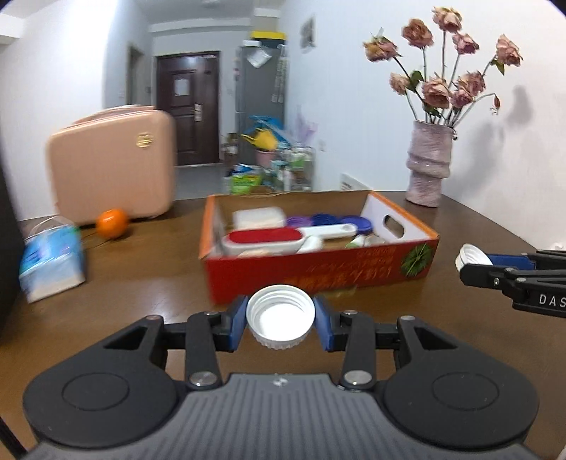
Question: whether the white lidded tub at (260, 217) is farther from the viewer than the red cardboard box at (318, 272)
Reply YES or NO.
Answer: YES.

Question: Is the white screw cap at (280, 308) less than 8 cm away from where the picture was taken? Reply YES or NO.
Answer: NO.

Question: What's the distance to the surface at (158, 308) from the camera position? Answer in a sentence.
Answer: The distance from the camera to the surface at (158, 308) comes out to 29.7 cm.

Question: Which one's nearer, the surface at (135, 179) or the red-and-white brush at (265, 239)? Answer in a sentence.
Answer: Comparing how far the surface at (135, 179) and the red-and-white brush at (265, 239) are from the camera, the nearer is the red-and-white brush at (265, 239).

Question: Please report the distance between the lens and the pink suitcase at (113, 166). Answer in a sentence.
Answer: In this image, the depth of the pink suitcase at (113, 166) is roughly 45.2 cm.

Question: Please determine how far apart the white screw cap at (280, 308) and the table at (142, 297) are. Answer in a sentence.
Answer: Measured in 3D, the distance from the white screw cap at (280, 308) to the table at (142, 297) is 25.4 cm.

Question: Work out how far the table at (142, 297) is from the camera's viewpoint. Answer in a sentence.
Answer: From where the picture was taken, the table at (142, 297) is about 31.0 cm away.

